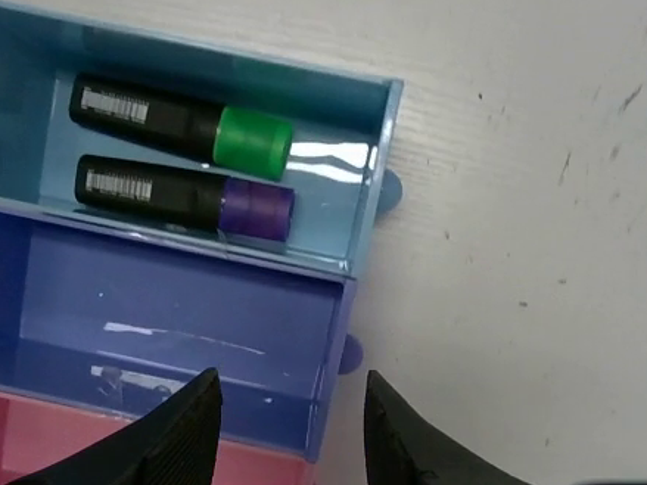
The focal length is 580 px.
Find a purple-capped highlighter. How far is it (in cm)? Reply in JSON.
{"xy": [183, 193], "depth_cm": 26.9}
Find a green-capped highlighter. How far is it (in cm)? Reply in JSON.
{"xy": [176, 120], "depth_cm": 26.4}
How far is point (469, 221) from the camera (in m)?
0.285
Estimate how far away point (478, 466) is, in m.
0.088
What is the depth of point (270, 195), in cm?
26.9
